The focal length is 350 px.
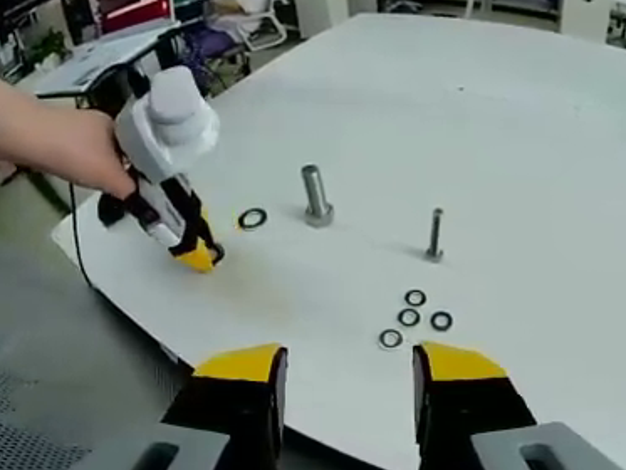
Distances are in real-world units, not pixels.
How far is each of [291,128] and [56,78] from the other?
25.81 inches

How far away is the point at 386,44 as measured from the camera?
79.7 centimetres

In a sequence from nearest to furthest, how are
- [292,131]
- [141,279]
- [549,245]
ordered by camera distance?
[549,245] < [141,279] < [292,131]

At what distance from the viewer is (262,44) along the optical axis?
7.206ft

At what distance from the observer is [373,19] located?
1.01 m

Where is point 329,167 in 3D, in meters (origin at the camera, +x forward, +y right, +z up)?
(0.460, 0.022, 0.089)

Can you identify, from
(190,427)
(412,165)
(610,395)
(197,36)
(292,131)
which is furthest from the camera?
(197,36)

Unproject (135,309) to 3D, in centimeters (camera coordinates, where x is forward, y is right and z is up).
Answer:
(34.7, -19.3, -8.5)

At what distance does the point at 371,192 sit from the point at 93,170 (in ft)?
0.98

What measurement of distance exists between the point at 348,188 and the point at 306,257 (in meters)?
0.11

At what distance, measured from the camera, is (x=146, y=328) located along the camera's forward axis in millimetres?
328

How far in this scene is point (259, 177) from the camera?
472mm

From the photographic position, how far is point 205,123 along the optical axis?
0.818 ft

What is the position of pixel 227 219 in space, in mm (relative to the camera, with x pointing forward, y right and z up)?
(424, -104, 18)

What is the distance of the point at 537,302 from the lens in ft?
0.88

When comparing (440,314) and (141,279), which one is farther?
(141,279)

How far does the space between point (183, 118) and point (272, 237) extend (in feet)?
0.61

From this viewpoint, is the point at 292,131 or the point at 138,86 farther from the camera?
the point at 292,131

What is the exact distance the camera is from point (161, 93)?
22.1 centimetres

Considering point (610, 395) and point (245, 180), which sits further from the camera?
point (245, 180)

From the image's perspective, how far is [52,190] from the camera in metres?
2.06

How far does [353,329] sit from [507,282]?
0.15 meters

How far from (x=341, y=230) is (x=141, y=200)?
204 mm
